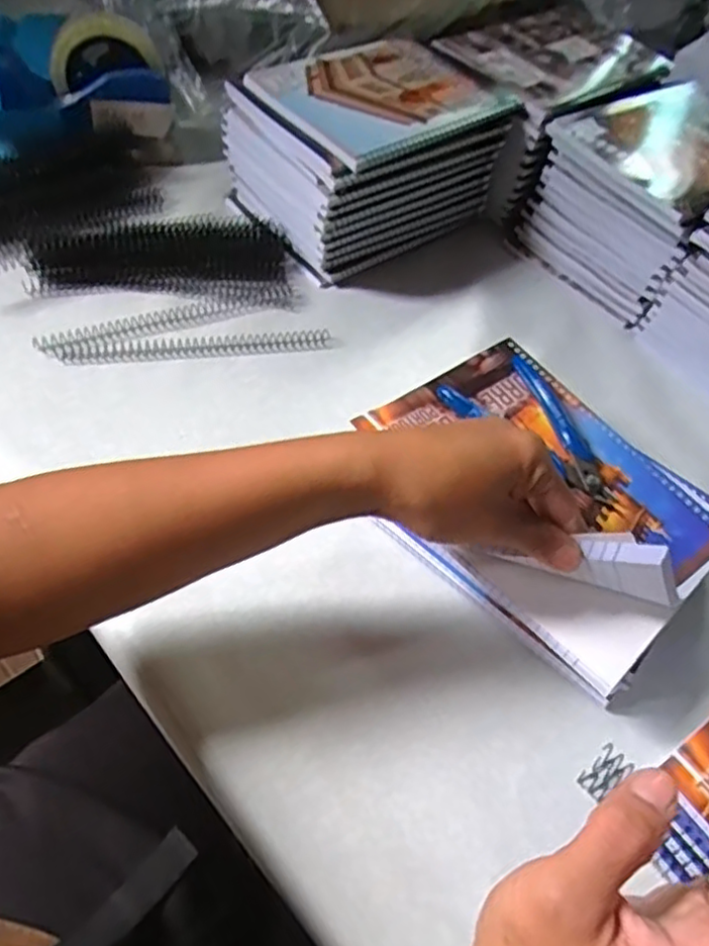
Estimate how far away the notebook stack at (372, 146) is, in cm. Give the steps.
Edge pixels: (222, 117), (521, 117)
Real size ≈ 27.3 cm
Size in the image = 521 - 222 = 299 px
Focal length ≈ 670 px
Distance = focal length · real size / size in the image = 670 · 27.3 / 299 = 61.2 cm
